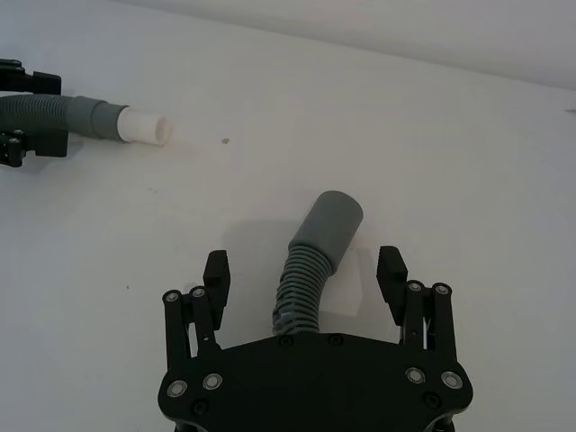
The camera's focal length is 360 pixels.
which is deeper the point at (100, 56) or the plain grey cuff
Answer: the point at (100, 56)
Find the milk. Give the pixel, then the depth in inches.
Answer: milk not found
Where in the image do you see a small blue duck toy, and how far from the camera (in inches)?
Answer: not in the image
